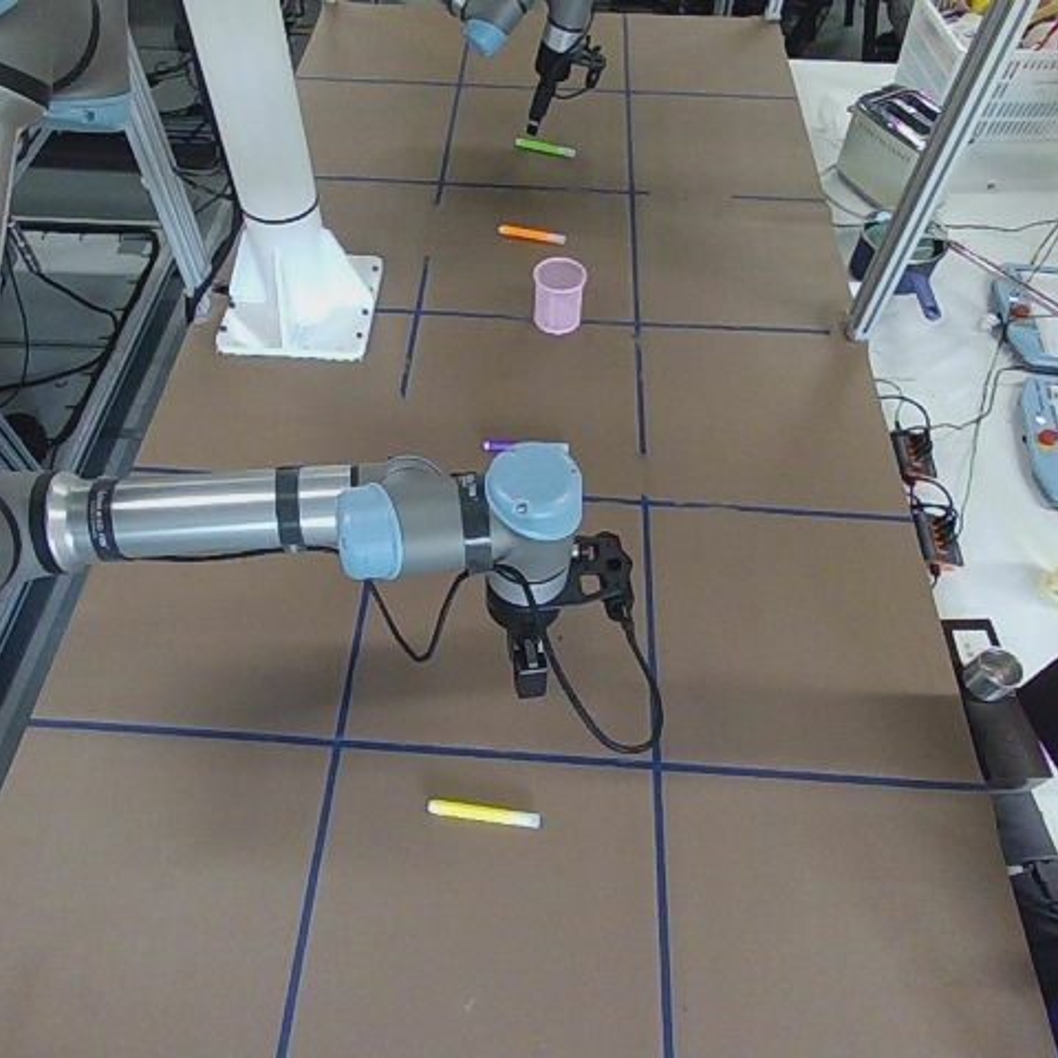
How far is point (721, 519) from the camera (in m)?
1.228
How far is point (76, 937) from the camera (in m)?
0.900
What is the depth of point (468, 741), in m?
1.026
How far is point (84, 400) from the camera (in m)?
2.337
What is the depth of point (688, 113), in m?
1.878
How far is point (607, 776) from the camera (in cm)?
100.3
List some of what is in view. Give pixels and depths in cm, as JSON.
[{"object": "yellow highlighter pen", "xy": [450, 810], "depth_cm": 97.1}, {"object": "orange highlighter pen", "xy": [508, 230], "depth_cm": 161.4}, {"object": "steel cup", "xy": [995, 673], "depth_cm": 110.0}, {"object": "pink mesh pen holder", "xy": [558, 296], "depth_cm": 138.3}, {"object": "blue pot with lid", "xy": [931, 247], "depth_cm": 163.6}, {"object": "silver toaster", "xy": [887, 128], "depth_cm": 177.8}]
